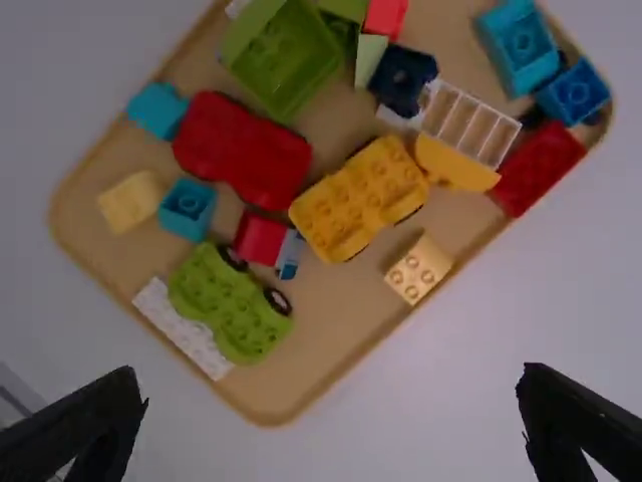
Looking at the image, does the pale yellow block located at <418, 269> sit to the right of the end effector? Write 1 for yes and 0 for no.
1

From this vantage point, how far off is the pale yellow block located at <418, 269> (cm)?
29.2 cm.

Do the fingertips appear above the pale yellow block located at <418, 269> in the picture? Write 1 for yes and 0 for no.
0.

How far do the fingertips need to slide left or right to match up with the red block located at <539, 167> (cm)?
Right: 14.8 cm.

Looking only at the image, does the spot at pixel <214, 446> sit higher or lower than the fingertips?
Lower.

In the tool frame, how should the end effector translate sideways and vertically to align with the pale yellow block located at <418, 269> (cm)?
Right: 6.6 cm and down: 7.3 cm.

